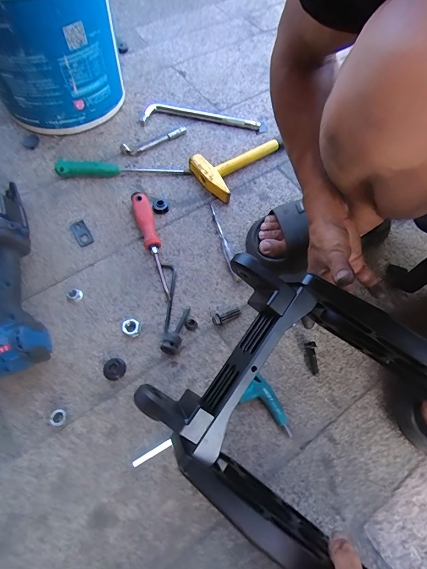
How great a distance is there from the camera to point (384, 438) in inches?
16.33

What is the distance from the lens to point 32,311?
469 millimetres

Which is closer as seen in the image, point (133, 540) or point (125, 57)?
point (133, 540)

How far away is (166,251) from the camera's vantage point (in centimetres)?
53.1

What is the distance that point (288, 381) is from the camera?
44.5cm

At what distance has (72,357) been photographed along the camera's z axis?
44.4 cm

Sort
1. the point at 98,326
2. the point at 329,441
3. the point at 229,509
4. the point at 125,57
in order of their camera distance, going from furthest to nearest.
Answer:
the point at 125,57 > the point at 98,326 > the point at 329,441 > the point at 229,509

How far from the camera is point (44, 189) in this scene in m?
0.576

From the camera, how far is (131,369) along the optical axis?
440 millimetres

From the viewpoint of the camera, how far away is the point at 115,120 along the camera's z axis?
655 mm

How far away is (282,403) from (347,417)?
0.295 feet

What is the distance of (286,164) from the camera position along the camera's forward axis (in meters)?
0.623

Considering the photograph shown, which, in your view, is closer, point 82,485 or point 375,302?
point 82,485

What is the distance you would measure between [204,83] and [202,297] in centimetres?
53.7

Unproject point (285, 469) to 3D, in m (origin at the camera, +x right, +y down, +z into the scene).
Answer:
(0.092, 0.236, 0.395)

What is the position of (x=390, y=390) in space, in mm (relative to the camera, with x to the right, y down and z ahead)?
(250, 150, 438)

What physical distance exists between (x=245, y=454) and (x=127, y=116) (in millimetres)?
677

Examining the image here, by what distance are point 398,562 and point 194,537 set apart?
0.237 meters

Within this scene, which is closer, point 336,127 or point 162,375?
point 336,127

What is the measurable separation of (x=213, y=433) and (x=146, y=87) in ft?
2.411

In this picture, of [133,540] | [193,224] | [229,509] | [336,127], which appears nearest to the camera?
[336,127]

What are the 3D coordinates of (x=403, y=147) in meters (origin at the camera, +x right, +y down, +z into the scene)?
(0.112, -0.081, 0.183)

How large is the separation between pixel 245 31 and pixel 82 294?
2.681 feet
